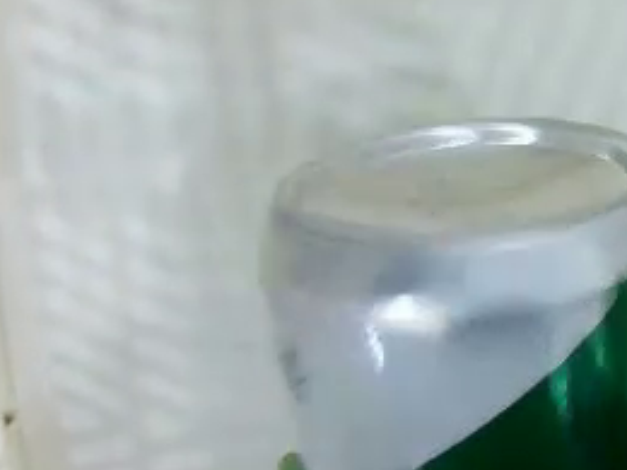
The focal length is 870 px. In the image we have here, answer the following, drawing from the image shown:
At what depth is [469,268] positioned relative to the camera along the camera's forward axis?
9.3cm

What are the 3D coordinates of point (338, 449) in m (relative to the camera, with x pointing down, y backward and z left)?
(0.027, -0.107, -0.003)

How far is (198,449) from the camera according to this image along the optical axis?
25.2 centimetres

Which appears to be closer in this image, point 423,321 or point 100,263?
point 423,321

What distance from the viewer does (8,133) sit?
0.755 ft

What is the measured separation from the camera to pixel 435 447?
0.099 m

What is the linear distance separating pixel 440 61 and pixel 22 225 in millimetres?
122

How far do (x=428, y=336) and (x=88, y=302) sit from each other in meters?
0.165

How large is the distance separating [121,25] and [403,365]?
0.153 metres

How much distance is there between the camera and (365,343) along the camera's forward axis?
0.099 m

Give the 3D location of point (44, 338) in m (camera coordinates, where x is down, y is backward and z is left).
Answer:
(0.029, -0.246, 0.079)

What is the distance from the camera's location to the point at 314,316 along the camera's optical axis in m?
0.103

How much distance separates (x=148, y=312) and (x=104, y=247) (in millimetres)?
22

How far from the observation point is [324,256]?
103 mm

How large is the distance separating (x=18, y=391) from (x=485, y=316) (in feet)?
0.641

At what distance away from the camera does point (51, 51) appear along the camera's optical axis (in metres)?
0.223

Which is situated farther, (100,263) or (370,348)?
(100,263)

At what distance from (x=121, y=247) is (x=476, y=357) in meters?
0.159

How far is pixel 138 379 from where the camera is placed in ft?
0.811

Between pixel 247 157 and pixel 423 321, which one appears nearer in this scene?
pixel 423 321

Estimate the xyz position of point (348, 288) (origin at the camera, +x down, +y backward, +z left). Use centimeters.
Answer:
(0.6, -9.9, -0.4)
